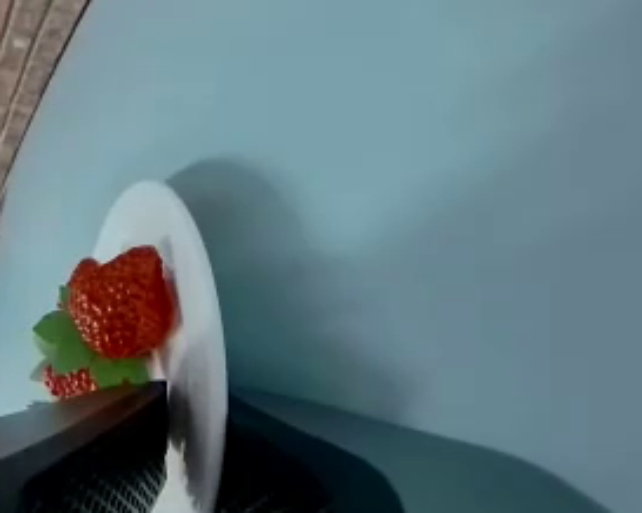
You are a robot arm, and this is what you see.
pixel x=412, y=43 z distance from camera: 9.3 cm.
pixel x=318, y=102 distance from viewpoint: 11.1 cm.
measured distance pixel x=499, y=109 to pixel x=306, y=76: 6.3 cm.
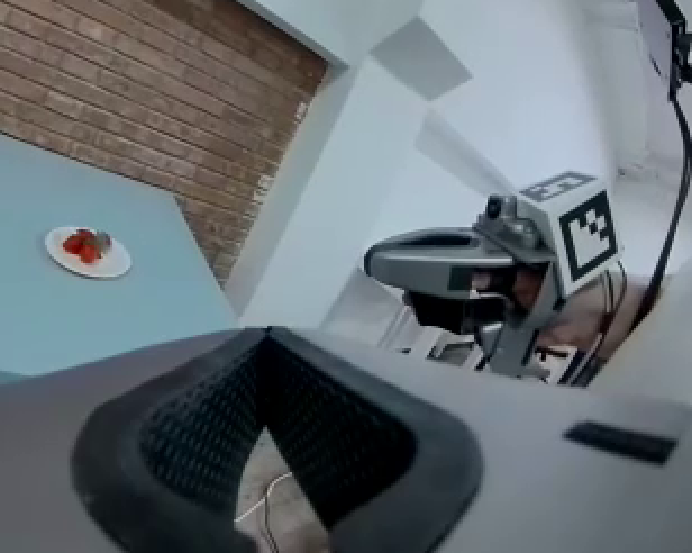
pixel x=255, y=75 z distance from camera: 95.5 cm.
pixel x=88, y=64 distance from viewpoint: 62.5 cm.
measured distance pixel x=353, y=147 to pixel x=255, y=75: 42.8 cm.
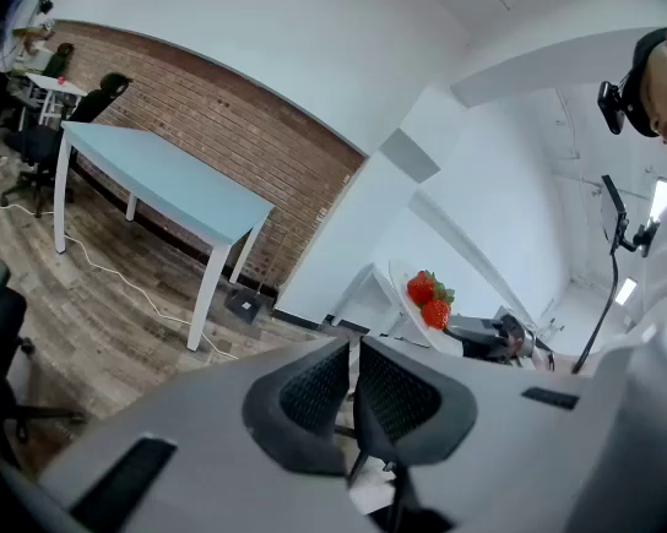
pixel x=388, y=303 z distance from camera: 184.1 cm.
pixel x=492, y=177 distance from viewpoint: 122.3 cm.
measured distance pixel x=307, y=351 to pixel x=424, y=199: 152.8 cm.
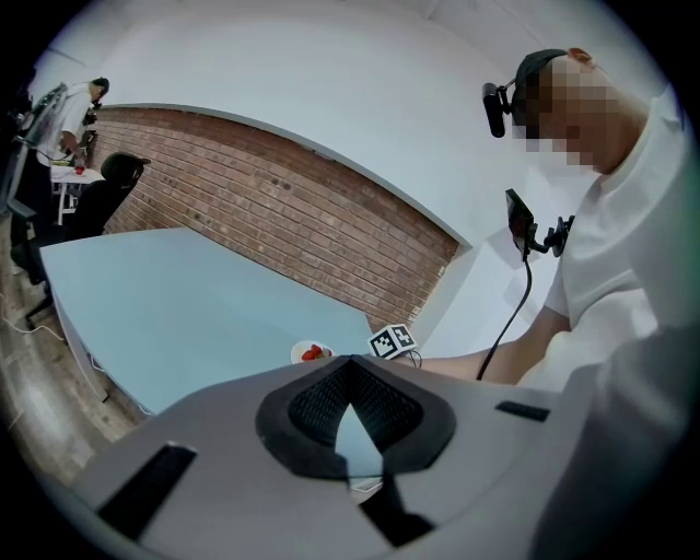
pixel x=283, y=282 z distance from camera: 80.2 cm.
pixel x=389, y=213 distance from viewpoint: 85.8 cm.
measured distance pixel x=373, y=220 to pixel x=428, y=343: 77.8 cm.
